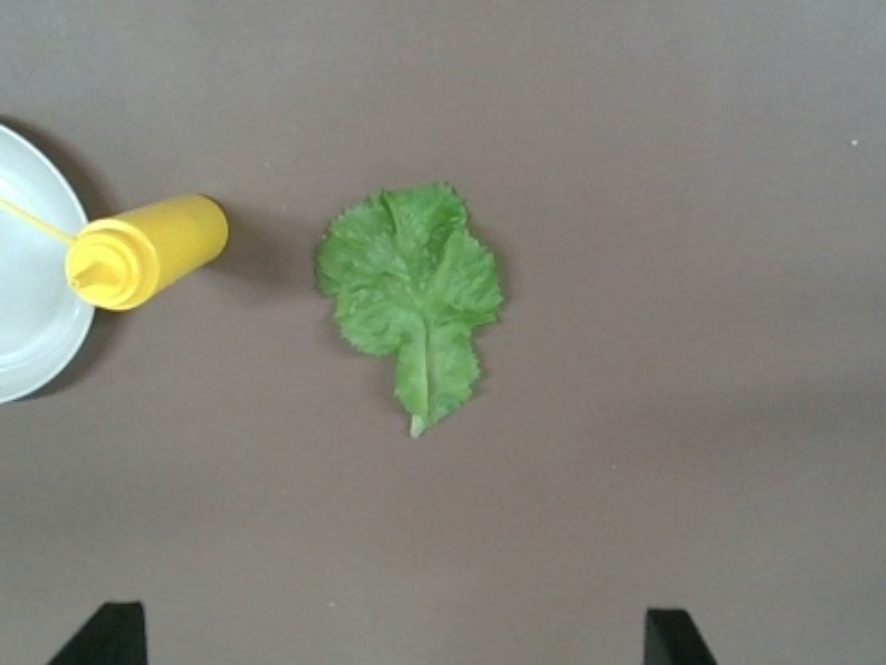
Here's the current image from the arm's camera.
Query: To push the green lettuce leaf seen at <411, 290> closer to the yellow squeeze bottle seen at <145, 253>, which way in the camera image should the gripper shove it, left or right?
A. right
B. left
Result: B.
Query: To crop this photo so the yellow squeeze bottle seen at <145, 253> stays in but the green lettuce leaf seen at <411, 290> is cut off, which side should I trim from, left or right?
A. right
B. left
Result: A.
